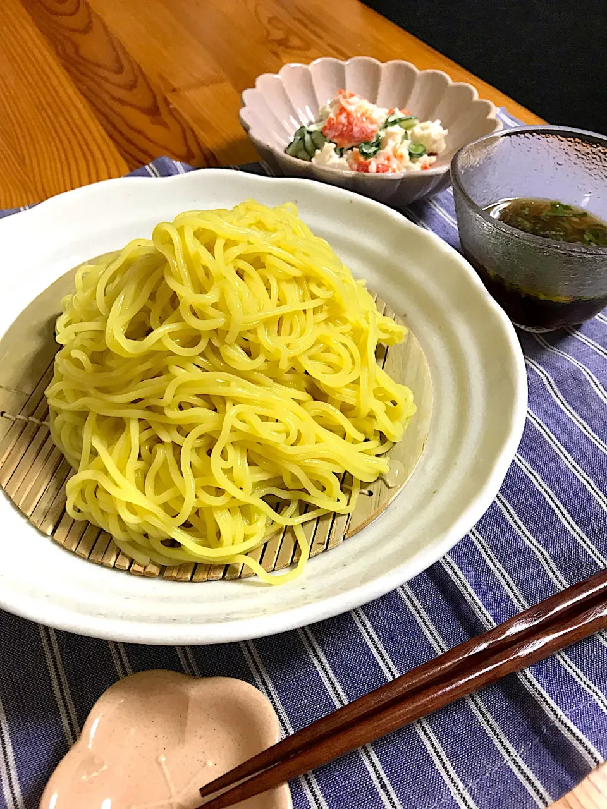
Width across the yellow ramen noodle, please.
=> approx. 5.4 inches
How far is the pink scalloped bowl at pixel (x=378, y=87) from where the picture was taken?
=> approx. 18.5 inches
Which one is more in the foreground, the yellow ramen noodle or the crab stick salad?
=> the yellow ramen noodle
